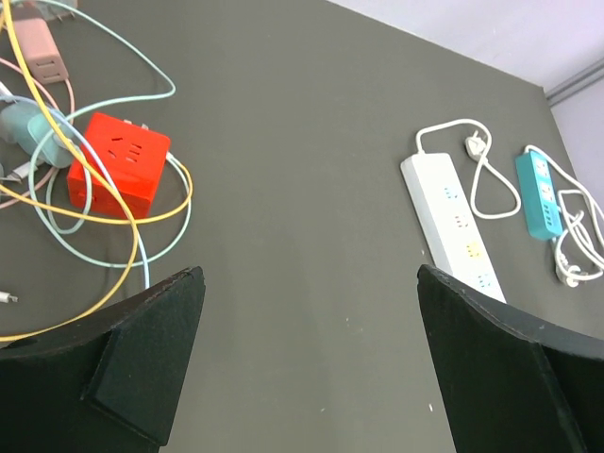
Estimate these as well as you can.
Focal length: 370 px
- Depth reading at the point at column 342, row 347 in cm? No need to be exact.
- around 38 cm
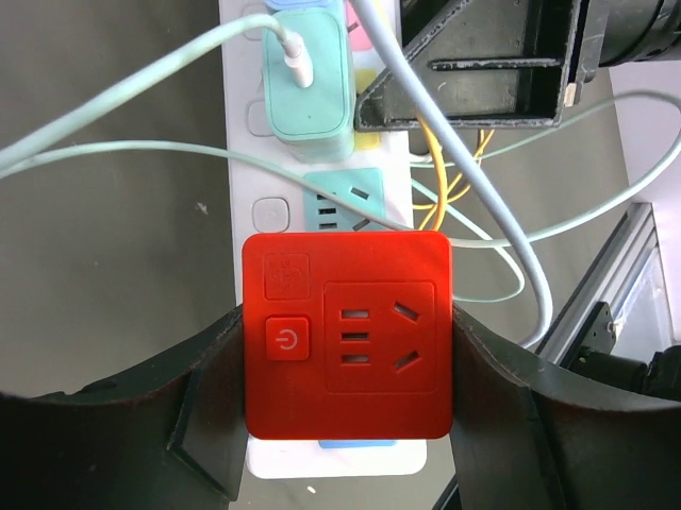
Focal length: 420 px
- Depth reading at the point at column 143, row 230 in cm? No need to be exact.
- around 19 cm
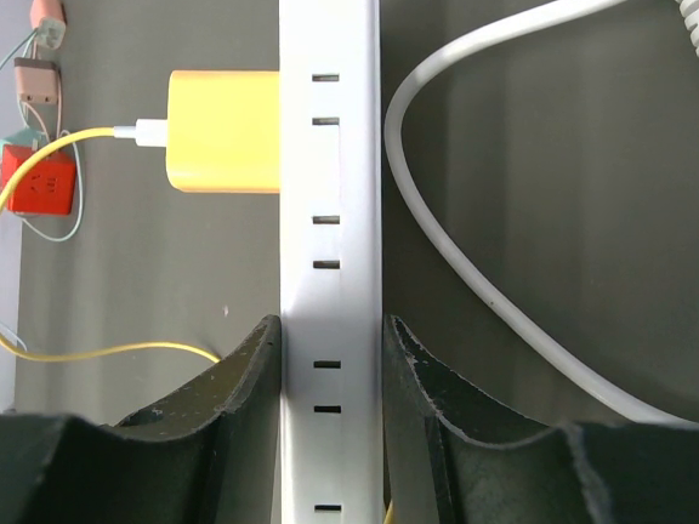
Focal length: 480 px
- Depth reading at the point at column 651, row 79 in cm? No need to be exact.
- around 14 cm
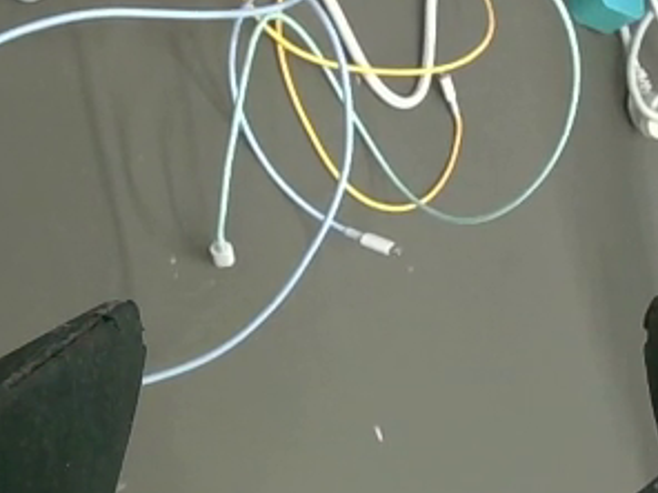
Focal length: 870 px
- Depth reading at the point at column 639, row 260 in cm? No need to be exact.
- around 64 cm
